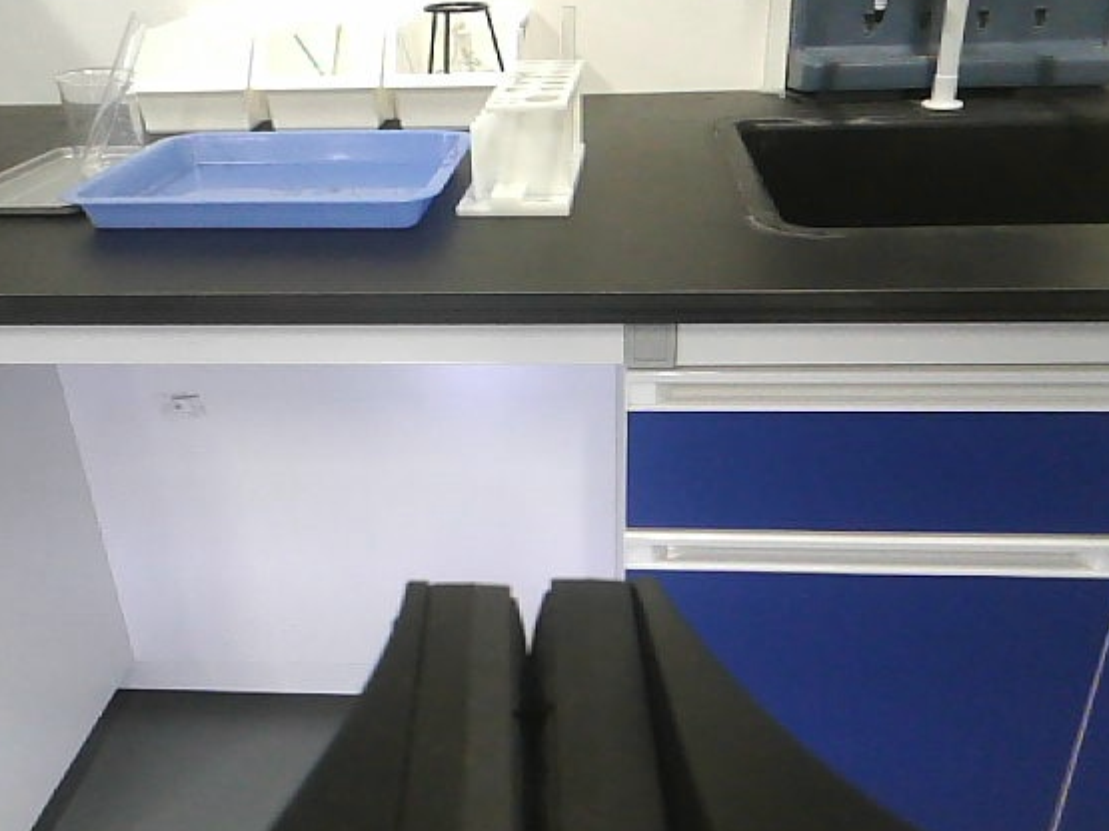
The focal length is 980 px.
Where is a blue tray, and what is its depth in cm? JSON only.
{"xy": [202, 180], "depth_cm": 101.6}
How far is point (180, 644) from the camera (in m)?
1.349
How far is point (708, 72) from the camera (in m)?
1.317
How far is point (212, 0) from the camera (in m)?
1.334
